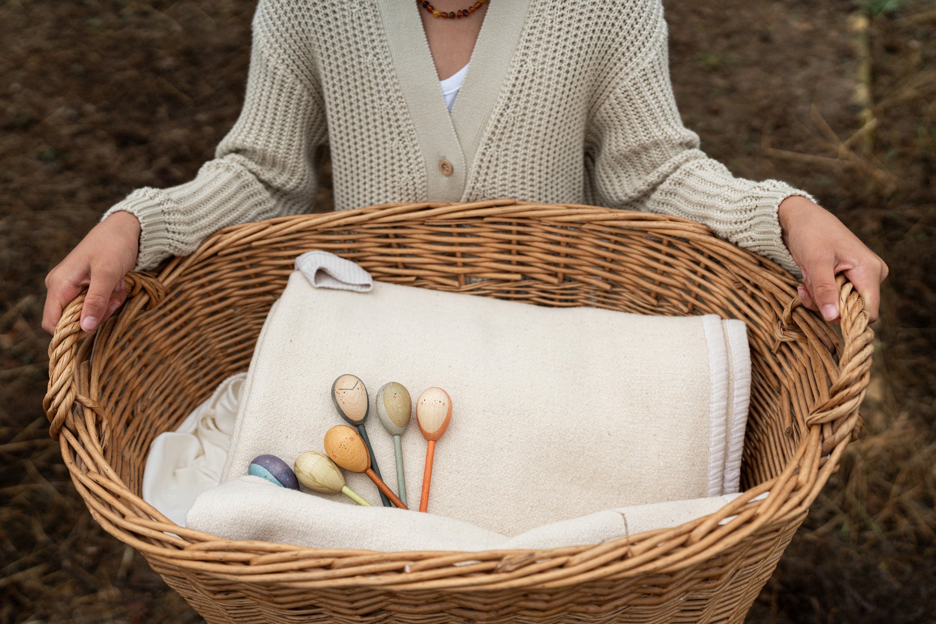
How far apart are the basket handle at (68, 351) and the folded cream blanket at (409, 525) in real space, point to point?
Answer: 309 mm
What's the range from the camera to the white fabric bundle at (505, 412)?
Answer: 876 mm
Estimate how far from the lens the basket handle at (68, 351) is.
Answer: 789 mm
Does the folded cream blanket at (409, 525) appear closer to the camera than the wooden rattle toy at (355, 413) in this picture? True or false?
Answer: true
